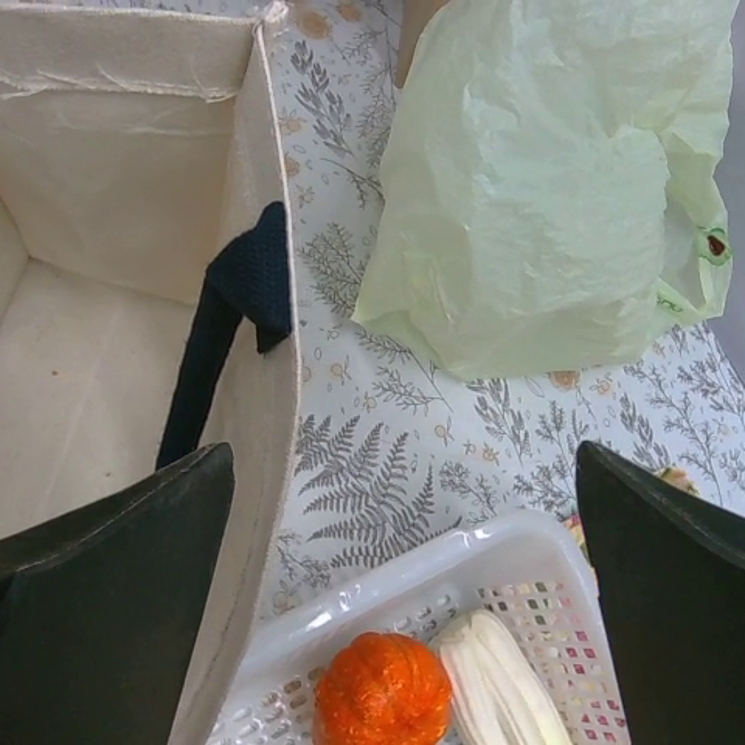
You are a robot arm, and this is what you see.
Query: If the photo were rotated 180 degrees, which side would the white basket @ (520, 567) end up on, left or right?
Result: left
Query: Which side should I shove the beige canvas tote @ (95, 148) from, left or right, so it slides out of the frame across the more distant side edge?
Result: left
